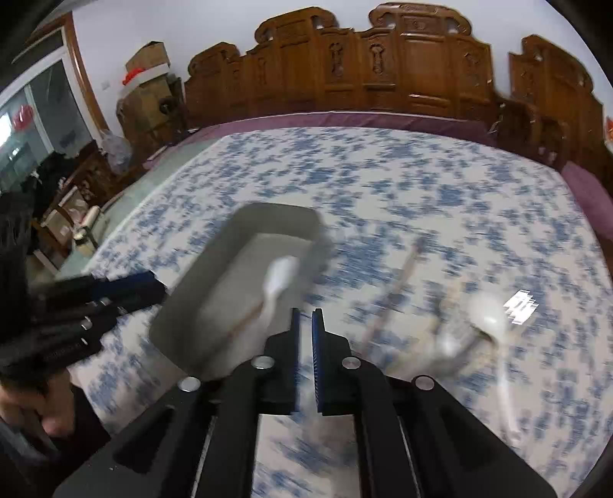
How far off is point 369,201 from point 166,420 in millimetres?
346

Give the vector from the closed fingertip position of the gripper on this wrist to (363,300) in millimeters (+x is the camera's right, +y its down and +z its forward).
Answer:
(59, 6, 106)

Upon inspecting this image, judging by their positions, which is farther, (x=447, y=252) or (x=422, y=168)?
(x=422, y=168)

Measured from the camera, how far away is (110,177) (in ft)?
4.117

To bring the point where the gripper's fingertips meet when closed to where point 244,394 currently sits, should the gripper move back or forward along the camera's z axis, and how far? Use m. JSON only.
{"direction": "back", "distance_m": 0.067}

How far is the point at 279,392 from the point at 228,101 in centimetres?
178.4

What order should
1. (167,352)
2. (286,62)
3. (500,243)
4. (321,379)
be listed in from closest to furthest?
(321,379) < (167,352) < (500,243) < (286,62)

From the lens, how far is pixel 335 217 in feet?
1.072

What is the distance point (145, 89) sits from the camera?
1166 millimetres

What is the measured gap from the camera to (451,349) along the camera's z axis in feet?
0.584

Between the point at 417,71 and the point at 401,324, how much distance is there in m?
1.202

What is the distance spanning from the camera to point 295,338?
0.311 feet

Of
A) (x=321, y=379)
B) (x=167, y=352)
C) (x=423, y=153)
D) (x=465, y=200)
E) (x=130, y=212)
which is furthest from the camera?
(x=130, y=212)

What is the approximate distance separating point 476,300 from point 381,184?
0.237 metres

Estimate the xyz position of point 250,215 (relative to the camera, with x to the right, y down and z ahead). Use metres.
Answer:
(-0.073, -0.057, 0.305)

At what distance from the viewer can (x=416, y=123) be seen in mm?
809

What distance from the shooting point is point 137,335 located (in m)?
0.256

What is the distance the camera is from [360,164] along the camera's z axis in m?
0.415

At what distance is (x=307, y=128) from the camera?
0.608 metres

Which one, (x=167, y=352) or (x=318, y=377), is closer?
(x=318, y=377)

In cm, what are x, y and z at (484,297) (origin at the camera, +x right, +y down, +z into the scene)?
(19.4, 4.3, 20.0)

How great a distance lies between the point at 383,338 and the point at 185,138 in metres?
1.869

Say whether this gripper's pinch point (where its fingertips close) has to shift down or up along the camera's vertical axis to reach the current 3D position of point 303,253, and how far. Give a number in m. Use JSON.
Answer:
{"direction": "up", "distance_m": 0.043}

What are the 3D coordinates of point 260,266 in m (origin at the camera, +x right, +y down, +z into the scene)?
(-0.056, 0.009, 0.291)

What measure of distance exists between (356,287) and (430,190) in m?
0.216

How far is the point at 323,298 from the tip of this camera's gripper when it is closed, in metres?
0.119
